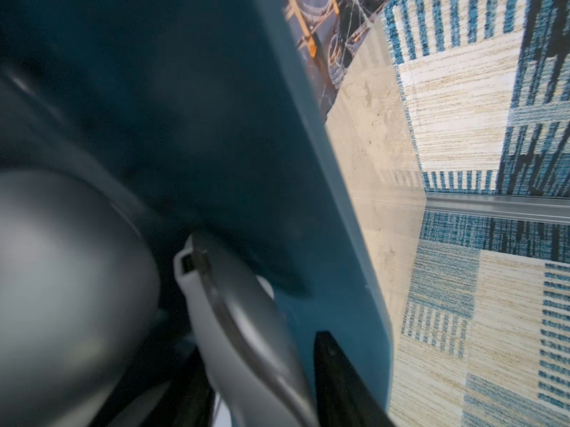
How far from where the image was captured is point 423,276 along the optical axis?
54.8 centimetres

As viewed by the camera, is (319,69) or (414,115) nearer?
(319,69)

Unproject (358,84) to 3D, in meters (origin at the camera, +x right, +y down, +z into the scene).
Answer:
(0.060, -0.099, 0.197)

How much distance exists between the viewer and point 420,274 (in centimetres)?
55.2

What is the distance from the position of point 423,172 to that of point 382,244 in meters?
0.28

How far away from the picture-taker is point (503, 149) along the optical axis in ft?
1.26

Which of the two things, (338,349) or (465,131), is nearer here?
(338,349)

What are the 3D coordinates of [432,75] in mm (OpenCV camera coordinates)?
(177, -157, 298)

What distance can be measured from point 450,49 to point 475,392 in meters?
0.52

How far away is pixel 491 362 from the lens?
453 mm

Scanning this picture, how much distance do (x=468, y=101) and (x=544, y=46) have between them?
78 millimetres

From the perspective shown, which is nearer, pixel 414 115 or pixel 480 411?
pixel 414 115

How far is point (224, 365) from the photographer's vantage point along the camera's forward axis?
62mm

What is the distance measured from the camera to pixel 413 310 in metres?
0.54

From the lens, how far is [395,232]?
1.153 ft

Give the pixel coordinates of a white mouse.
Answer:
[234,332]

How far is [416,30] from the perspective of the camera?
255 mm

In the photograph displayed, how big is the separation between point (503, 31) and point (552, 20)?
31 millimetres
